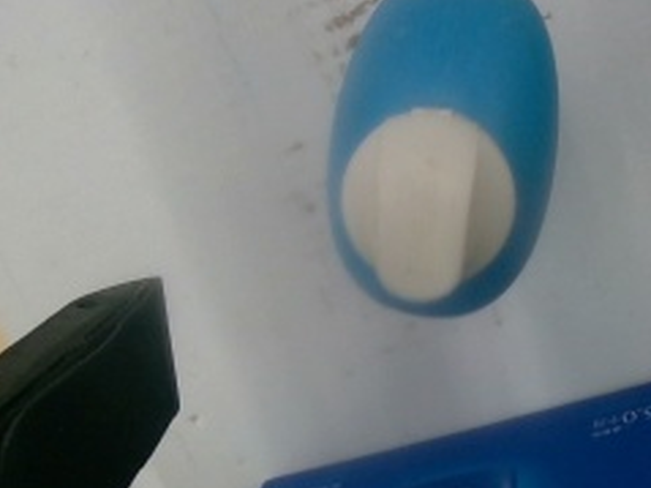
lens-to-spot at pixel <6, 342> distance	15 inches.
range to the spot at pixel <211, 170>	13 inches.
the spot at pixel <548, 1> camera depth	10 inches.
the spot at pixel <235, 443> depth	14 inches.
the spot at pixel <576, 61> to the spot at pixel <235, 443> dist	11 inches.
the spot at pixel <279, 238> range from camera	13 inches.
